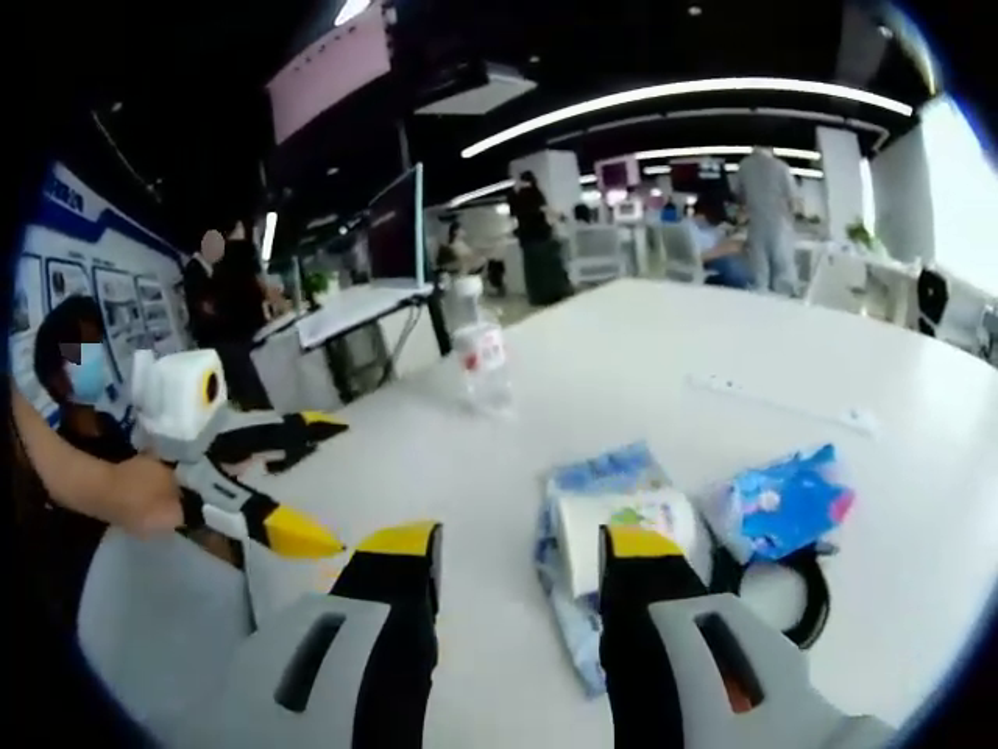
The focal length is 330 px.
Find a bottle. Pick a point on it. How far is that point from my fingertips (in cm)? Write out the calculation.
Where the fingertips would meet: pixel (543, 512), depth ≈ 12.8 cm
Bottle: pixel (479, 350), depth ≈ 39.5 cm
Forward = object depth − fingertip depth = 39.5 − 12.8 = 26.7 cm
Right of the fingertips ≈ -5.6 cm
Down from the fingertips ≈ -8.9 cm
Total distance = √(forward² + right² + down²) = √(26.7² + (-5.6)² + (-8.9)²) = 28.7 cm
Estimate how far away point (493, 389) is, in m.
0.425
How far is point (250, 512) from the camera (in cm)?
13.7
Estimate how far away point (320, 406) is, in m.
1.612
